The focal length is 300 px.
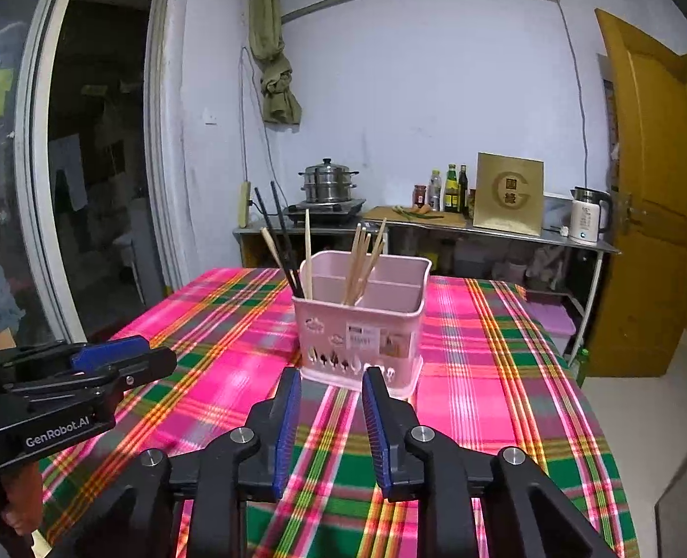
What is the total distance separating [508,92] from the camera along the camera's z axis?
1.22 metres

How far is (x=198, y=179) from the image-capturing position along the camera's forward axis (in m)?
1.17

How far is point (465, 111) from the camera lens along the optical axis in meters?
1.34

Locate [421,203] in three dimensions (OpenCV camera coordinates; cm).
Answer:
(41.2, -40.3, 154.7)

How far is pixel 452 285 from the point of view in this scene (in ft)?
2.09

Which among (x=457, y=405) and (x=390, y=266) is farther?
(x=390, y=266)

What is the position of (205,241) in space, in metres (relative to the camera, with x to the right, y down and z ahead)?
(-0.619, -0.180, 1.270)

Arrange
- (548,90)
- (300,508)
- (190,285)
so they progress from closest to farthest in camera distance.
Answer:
(300,508)
(190,285)
(548,90)

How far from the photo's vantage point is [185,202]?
3.796 ft

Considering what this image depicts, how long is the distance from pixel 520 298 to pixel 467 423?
0.39 meters

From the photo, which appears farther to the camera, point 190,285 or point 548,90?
point 548,90

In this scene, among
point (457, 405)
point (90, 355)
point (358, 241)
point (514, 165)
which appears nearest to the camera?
point (90, 355)

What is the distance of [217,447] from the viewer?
66 millimetres

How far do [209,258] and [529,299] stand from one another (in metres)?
1.59

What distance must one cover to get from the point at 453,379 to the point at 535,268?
1.32 m

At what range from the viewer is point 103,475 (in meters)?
0.19

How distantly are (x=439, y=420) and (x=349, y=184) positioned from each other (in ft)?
4.25

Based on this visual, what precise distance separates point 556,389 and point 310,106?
5.852 feet

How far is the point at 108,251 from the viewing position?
2419 mm

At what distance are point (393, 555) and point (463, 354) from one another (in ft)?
0.96

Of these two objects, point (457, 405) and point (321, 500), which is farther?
point (457, 405)

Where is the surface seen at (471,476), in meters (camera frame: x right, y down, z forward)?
(0.034, 0.050, 0.061)

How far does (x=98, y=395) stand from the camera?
3.47 inches
